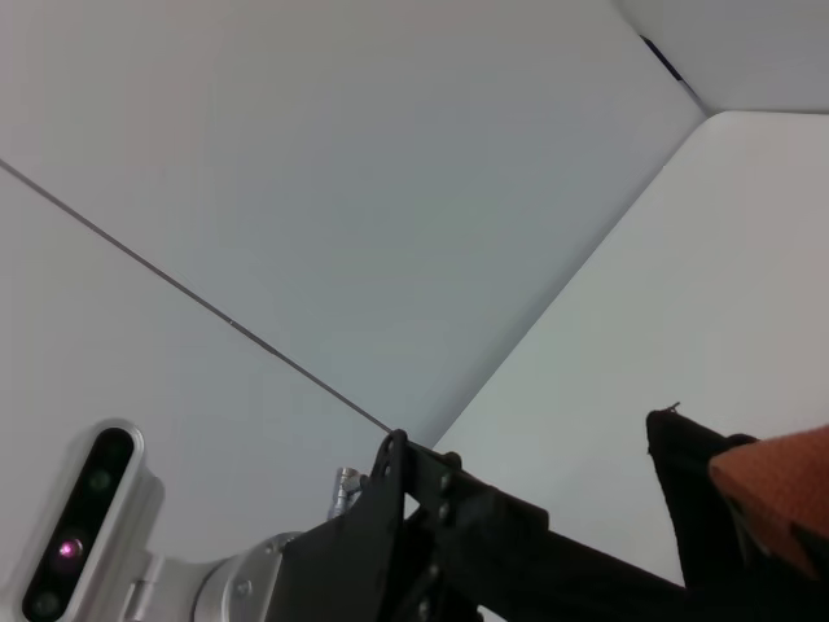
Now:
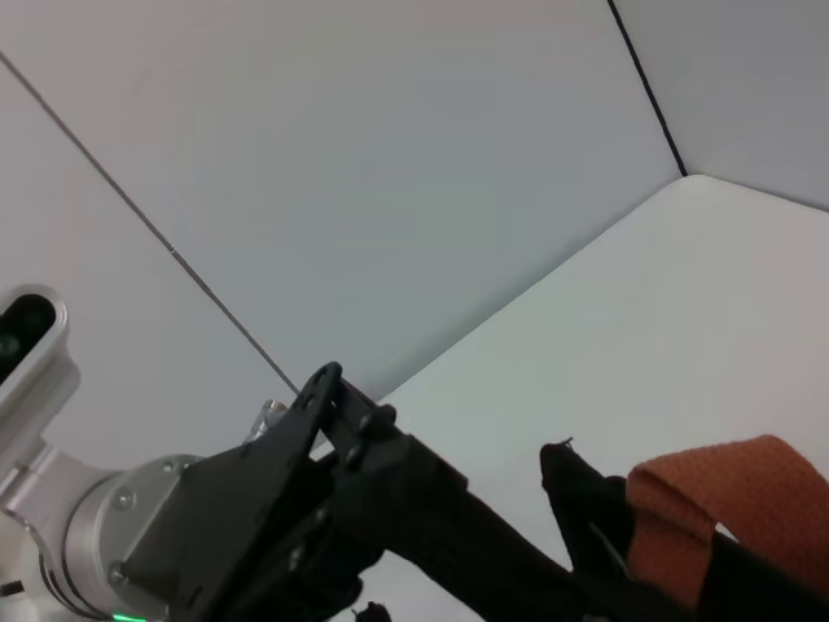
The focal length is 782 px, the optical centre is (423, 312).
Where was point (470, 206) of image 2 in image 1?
[500, 204]
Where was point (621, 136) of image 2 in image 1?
[634, 95]
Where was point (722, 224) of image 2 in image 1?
[757, 157]
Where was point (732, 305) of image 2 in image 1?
[785, 237]
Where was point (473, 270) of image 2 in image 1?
[518, 264]
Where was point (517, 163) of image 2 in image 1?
[536, 150]
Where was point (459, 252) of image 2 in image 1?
[500, 250]
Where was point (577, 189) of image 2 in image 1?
[602, 159]
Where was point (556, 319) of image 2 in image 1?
[612, 293]
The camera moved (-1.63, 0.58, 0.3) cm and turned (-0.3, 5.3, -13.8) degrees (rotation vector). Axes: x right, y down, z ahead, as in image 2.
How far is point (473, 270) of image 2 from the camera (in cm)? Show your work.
Match in image 1: (518, 264)
Lens distortion: small
Corrected for the turn = (518, 264) rotated by (0.3, -5.3, 13.8) degrees = (455, 276)
Parallax in x = 455 - 473 = -18 px
Pixels from centre = 455 - 423 = 32 px
Depth = (focal length * move right - pixels from centre * move ahead) / parallax = (782 * (-1.63) - 32 * 0.3) / (-18) = (-1274.66 - 9.6) / (-18) = -1284.26 / (-18) = 71.3 cm
